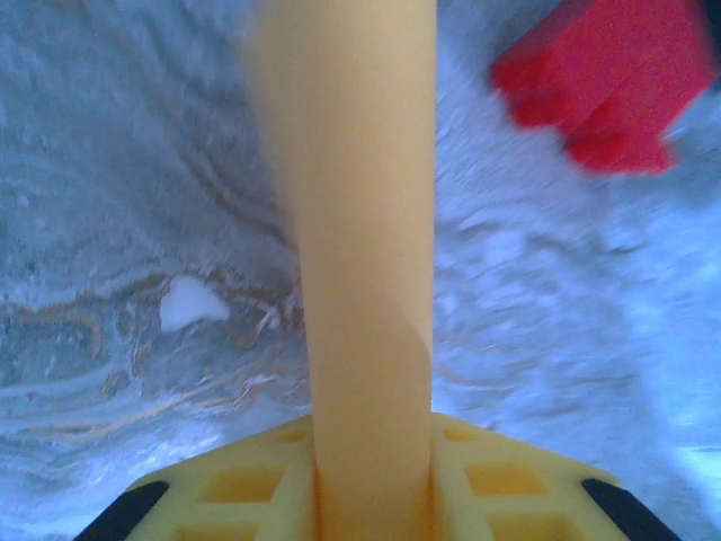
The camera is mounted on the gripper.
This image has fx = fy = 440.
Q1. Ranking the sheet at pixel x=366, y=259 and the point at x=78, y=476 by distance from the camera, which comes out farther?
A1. The point at x=78, y=476

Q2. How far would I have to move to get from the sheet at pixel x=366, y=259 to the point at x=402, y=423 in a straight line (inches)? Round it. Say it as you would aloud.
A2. One inch

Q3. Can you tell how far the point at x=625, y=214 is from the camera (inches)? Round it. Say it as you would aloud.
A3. Nine inches

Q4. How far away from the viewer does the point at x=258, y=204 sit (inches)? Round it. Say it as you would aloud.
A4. Six inches

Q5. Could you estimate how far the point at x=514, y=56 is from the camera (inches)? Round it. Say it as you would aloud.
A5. Seven inches

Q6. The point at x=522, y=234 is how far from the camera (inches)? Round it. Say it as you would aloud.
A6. Eight inches

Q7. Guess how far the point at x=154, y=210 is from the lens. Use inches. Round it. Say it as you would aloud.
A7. Five inches

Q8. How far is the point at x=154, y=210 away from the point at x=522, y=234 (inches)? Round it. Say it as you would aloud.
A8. Six inches

